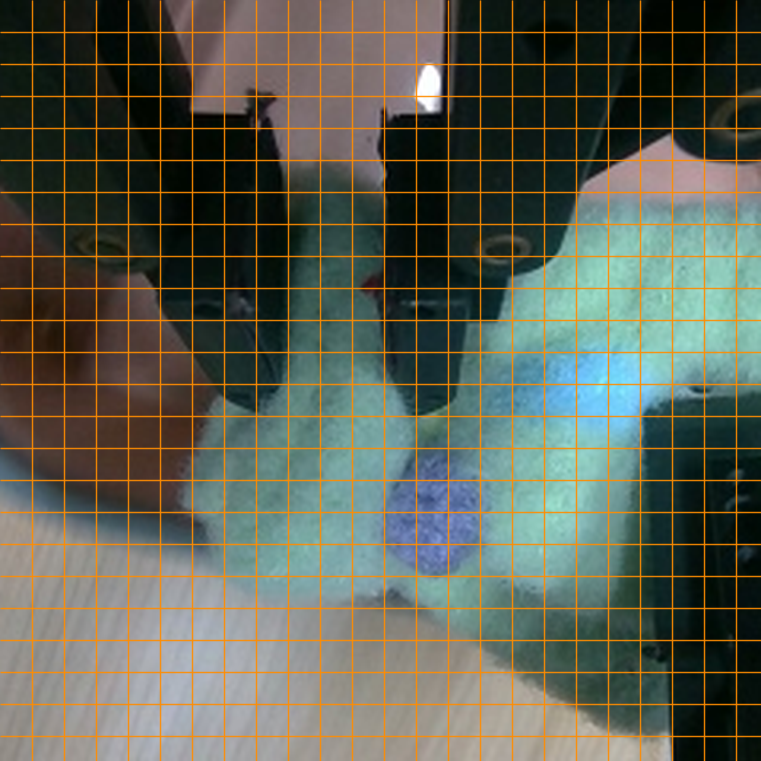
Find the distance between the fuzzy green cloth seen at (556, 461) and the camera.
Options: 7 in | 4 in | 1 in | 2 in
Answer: 4 in
